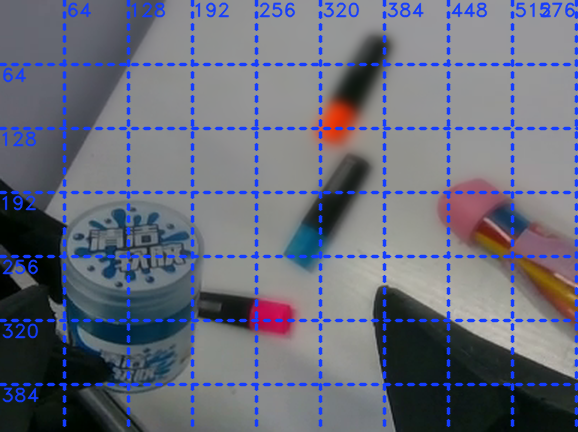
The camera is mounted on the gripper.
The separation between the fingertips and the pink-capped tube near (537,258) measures 0.265 m.
